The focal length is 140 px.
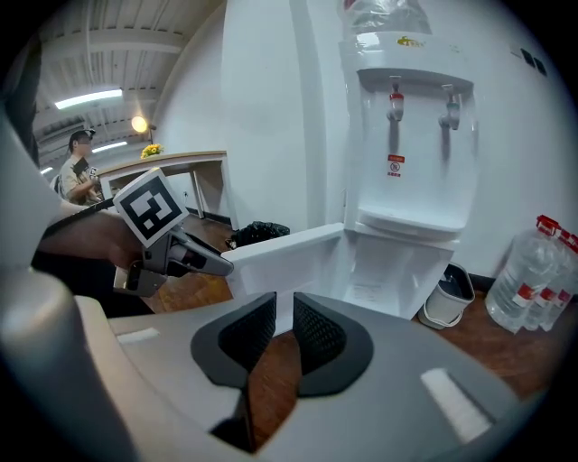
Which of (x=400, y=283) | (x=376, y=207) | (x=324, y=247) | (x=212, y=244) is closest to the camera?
(x=376, y=207)

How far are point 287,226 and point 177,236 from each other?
1.713 feet

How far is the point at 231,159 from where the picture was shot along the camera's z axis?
69.0 centimetres

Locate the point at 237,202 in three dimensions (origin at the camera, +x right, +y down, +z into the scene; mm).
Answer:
(-317, -152, 800)

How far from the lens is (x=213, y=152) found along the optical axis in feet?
3.118

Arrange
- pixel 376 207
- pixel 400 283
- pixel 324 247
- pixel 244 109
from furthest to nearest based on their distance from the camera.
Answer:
pixel 244 109
pixel 400 283
pixel 324 247
pixel 376 207

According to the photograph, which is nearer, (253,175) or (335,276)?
(335,276)

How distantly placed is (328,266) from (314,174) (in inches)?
15.22

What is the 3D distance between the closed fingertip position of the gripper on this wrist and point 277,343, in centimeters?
46.0

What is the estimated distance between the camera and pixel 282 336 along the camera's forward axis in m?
0.415

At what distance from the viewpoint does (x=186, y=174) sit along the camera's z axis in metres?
1.683

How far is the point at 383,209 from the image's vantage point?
248 mm

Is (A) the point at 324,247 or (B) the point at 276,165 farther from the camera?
(B) the point at 276,165

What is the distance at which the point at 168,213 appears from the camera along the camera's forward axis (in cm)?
11.8

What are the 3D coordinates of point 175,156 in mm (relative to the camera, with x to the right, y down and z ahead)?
(-804, -504, 737)

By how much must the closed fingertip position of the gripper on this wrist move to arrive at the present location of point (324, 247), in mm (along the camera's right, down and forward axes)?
(101, 0, 239)

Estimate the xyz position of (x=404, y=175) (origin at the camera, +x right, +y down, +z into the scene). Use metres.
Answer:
(0.235, -0.106, 0.218)

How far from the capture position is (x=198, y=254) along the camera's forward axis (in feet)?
0.525

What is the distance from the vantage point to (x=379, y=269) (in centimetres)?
45.8

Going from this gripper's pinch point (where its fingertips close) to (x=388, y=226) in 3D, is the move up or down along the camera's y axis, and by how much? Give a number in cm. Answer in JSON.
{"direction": "up", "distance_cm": 5.5}

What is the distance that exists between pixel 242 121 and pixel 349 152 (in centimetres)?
60.0

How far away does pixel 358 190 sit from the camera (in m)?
0.259

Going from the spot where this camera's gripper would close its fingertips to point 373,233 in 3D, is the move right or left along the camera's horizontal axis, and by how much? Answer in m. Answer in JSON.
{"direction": "right", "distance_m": 0.190}

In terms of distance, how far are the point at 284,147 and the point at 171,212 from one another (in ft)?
1.638

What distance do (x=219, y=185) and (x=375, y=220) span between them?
4.733ft

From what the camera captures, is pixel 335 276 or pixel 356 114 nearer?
pixel 356 114

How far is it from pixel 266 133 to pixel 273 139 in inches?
1.84
